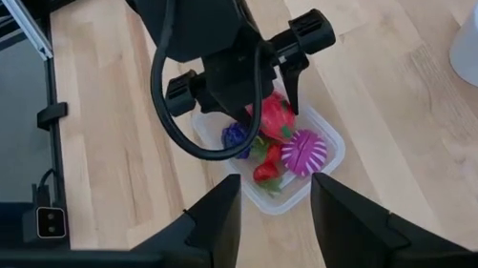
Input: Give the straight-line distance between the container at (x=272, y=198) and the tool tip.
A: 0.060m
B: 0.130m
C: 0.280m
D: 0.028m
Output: C
